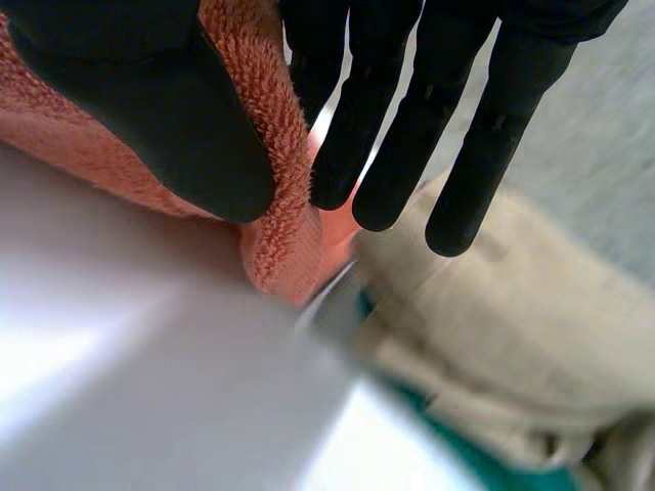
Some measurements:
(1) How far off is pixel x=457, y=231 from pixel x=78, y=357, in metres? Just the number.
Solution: 0.129
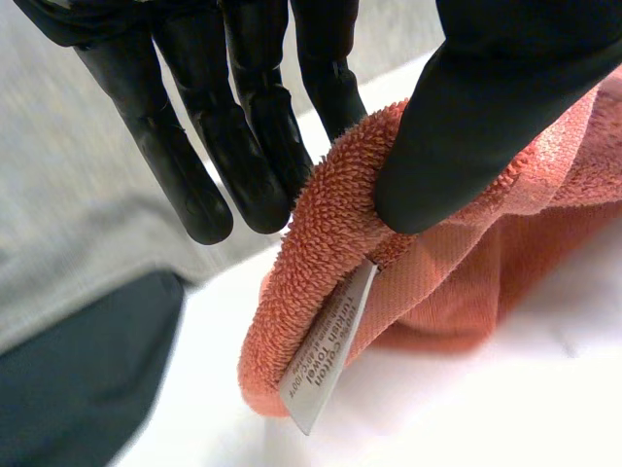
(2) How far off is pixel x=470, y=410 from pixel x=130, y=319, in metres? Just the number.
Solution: 0.286
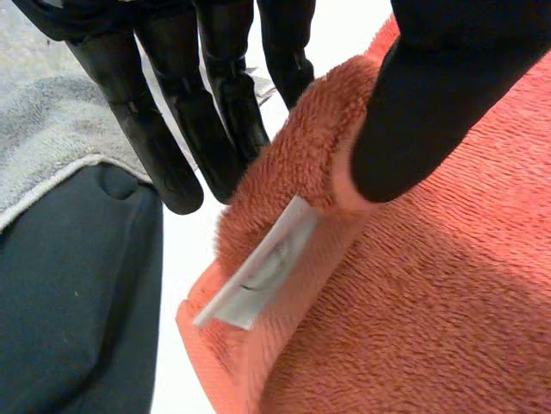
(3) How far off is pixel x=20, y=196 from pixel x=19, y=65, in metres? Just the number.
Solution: 0.394
